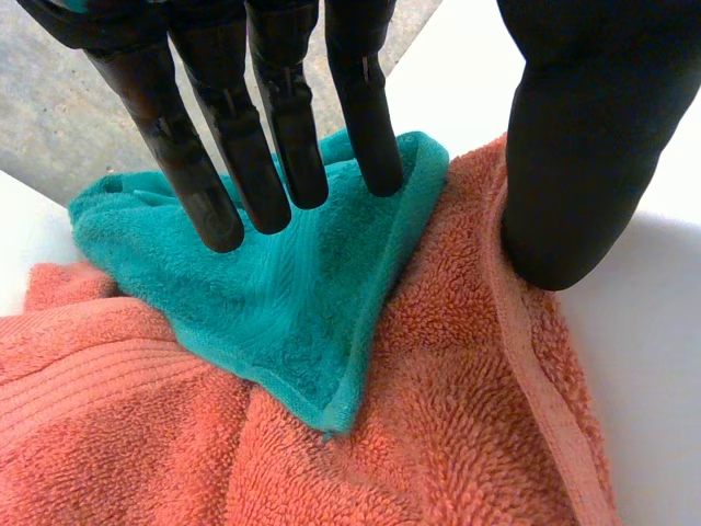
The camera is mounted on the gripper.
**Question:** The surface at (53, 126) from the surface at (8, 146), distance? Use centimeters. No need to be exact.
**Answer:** Looks like 4 cm.

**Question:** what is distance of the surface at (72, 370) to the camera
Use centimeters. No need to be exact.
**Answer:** 16 cm or so.

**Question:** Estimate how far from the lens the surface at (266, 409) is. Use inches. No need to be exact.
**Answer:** Roughly 6 in from the viewpoint.

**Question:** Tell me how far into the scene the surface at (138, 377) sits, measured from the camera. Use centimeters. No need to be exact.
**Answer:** About 16 cm.

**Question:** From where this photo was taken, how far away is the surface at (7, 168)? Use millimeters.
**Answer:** Close to 412 mm.

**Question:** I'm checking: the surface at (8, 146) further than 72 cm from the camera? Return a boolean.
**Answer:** false

